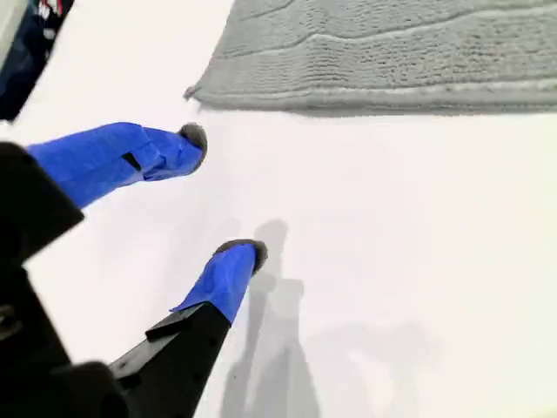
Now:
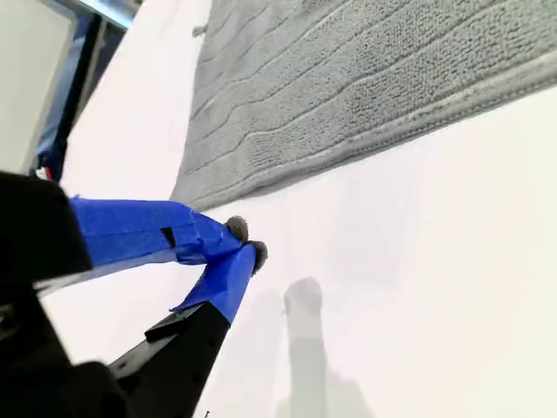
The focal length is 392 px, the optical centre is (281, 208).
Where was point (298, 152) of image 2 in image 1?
[373, 80]
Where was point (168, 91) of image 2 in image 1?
out of view
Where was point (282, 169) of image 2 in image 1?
[347, 94]
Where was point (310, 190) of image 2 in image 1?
[376, 132]
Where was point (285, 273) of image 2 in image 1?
[320, 217]
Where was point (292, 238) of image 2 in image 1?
[339, 181]
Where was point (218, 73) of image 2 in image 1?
out of view
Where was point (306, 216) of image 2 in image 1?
[363, 162]
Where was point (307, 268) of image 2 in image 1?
[349, 221]
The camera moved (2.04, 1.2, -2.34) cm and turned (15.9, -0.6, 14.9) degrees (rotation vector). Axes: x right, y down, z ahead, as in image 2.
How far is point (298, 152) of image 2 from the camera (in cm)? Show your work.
Match in image 1: (373, 80)
Lens distortion: small
With the camera's turn undone = (373, 80) rotated by (-15.9, 0.6, -14.9) degrees = (352, 173)
Shift in x = 352 - 298 = 54 px
Pixels from centre = 352 - 281 = 71 px
Depth = (focal length * move right - pixels from centre * move ahead) / shift = (392 * 2.04 - 71 * (-2.34)) / 54 = (799.68 - (-166.14)) / 54 = 965.82 / 54 = 17.9 cm
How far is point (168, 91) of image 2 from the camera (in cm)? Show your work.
Match in image 1: out of view, so can't triangulate
Depth ~ 35.8 cm
